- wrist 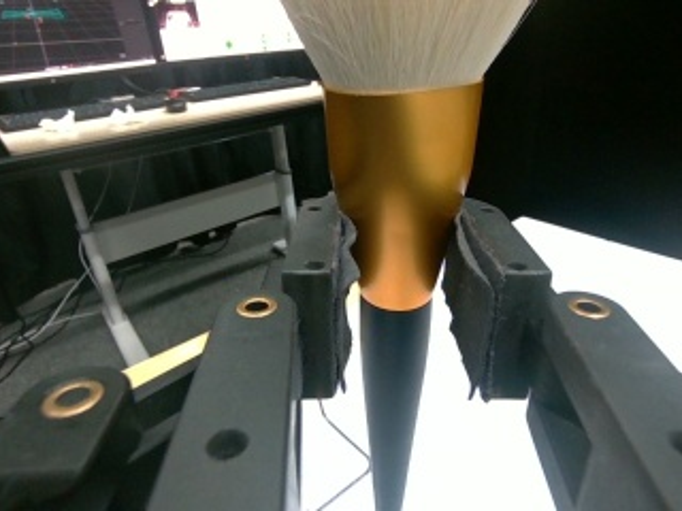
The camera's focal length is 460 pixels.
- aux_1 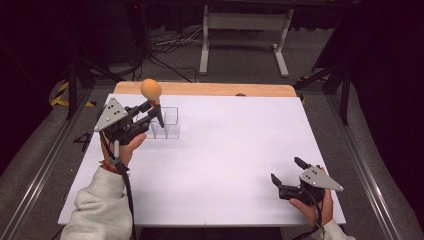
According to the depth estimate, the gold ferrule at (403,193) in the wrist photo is 9.2 cm from the camera.
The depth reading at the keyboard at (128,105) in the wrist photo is 134.8 cm.
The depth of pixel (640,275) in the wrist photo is 51.4 cm.
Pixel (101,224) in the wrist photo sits 164.0 cm from the camera.
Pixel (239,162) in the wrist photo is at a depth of 196.3 cm.
